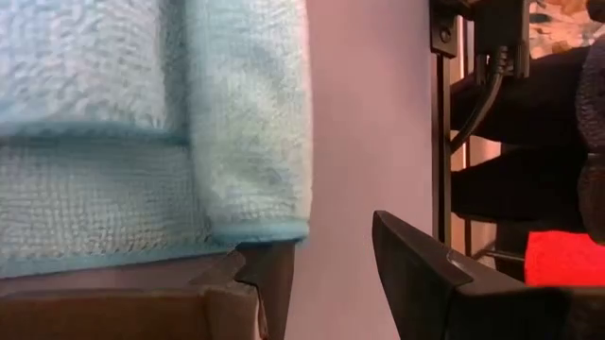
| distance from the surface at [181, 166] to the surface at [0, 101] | 4.1 cm. |
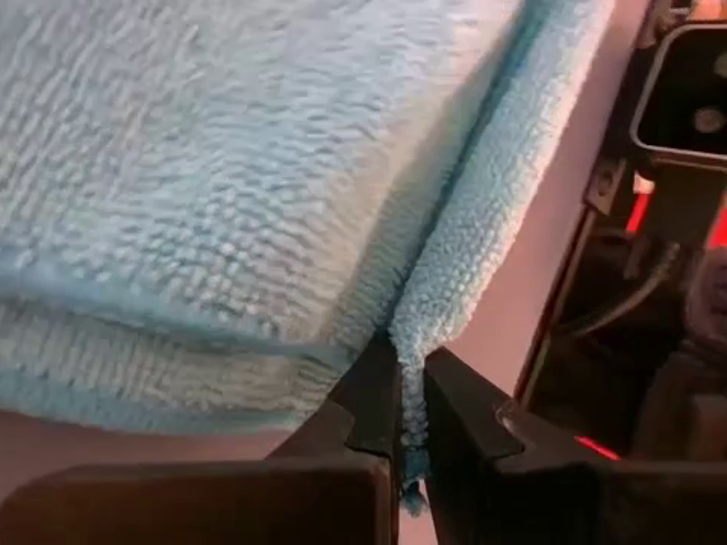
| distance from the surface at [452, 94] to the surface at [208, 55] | 5.4 cm. |
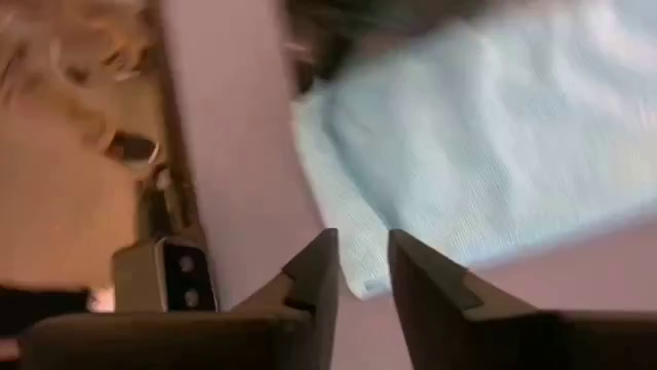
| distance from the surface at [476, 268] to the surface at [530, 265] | 3.5 cm. |
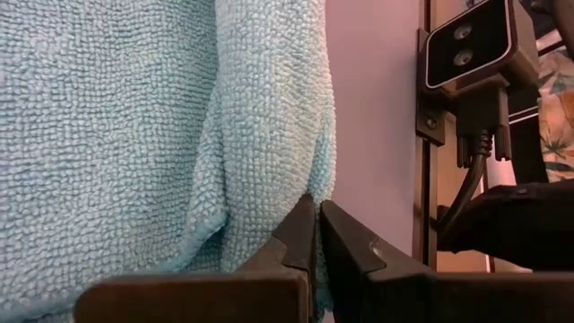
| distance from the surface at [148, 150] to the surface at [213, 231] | 3.6 cm. |
